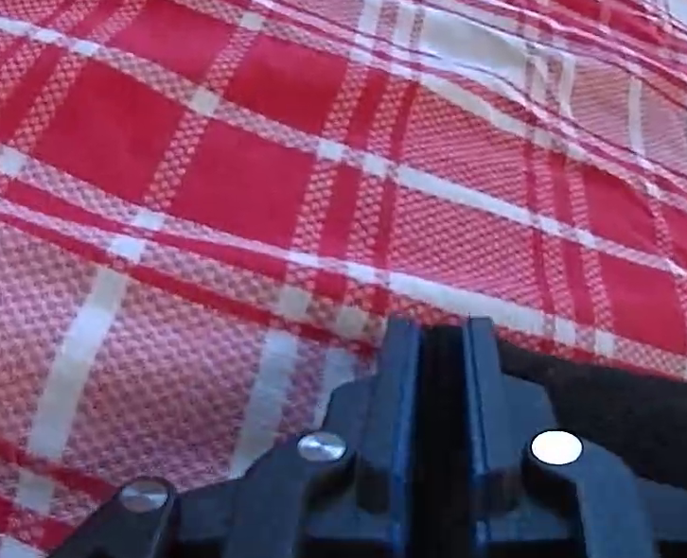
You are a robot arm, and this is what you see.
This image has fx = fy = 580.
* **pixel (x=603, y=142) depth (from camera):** 8.0 inches
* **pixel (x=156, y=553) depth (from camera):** 2.6 inches
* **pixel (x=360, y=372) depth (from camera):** 4.9 inches
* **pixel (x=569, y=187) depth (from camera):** 7.2 inches
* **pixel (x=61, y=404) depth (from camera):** 3.9 inches
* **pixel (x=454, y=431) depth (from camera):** 4.5 inches
